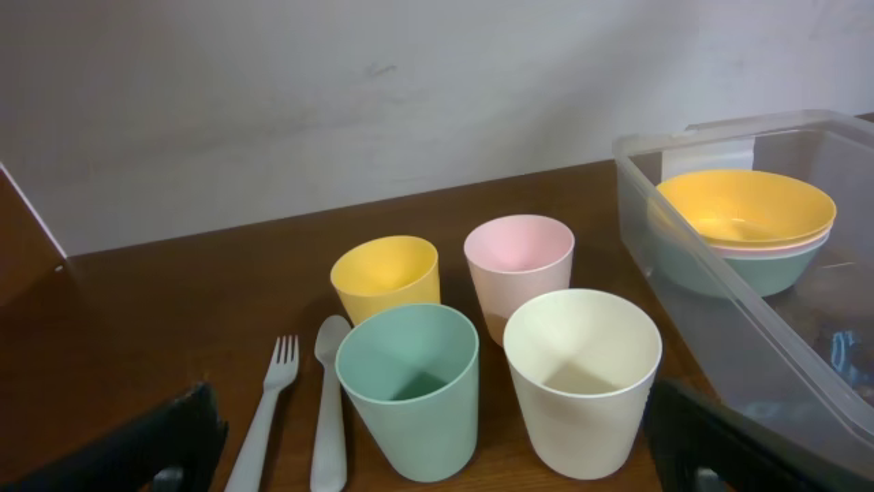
Query: How far to the side of the end effector does the container at <781, 346> lie (meters)?
Result: right 0.150 m
Query: Can you tell how far the container at <781, 346> is from the camera (meters)?
Result: 0.191 m
Query: What distance along the pointing axis separates the jaws from the pale yellow cup at <384, 274> (meters)?
Result: 0.236 m
Query: Looking at this frame, should the TCP go left to align with the pale yellow cup at <384, 274>?
Result: yep
